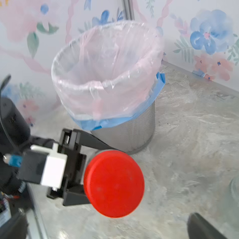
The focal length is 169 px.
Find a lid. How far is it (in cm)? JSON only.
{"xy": [113, 183], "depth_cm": 17.5}
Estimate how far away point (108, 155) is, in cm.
17.6
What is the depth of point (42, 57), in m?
0.70
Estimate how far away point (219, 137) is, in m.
0.49
